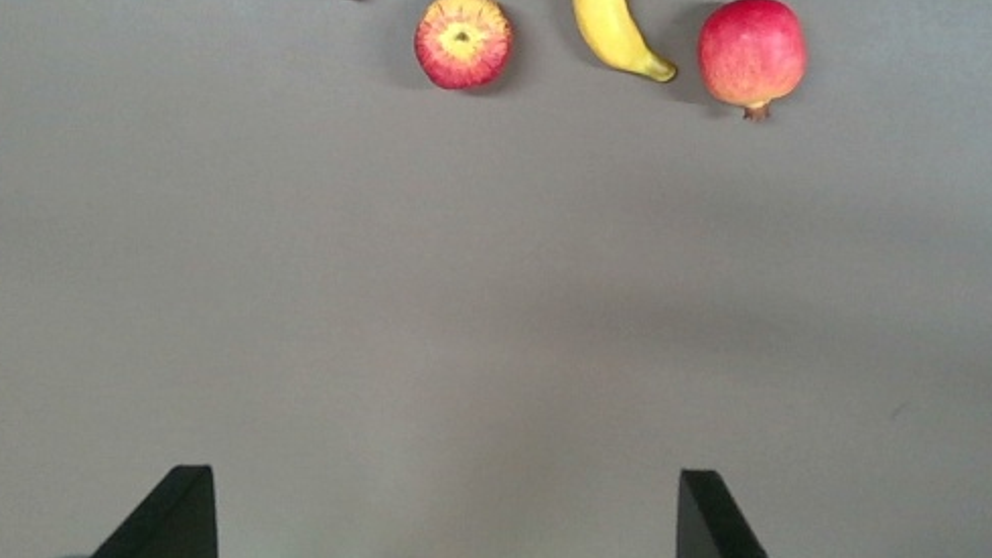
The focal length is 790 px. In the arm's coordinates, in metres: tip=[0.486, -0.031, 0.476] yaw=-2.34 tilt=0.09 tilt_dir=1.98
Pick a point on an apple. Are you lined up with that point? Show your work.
Apple: pixel (463, 31)
Where the gripper would land: (503, 189)
Offset right in the image ≈ -0.025 m
Offset up in the image ≈ 0.123 m
Image right, in the arm's axes = (cos(yaw), sin(yaw)) = (cos(-2.34), sin(-2.34)) = (-0.696, -0.718)
Image up, in the arm's axes = (-sin(yaw), cos(yaw)) = (0.718, -0.696)
Move = offset right × image right + offset up × image up = -0.025 × (-0.696, -0.718) + 0.123 × (0.718, -0.696) = (0.106, -0.068) m
Target = tip + move = (0.486, -0.031) + (0.106, -0.068) = (0.592, -0.099) m
Length of the move = √(0.106² + (-0.068)²) = 0.126 m
Lined up (within 0.02 m)? 0.126 ≥ 0.02, so no
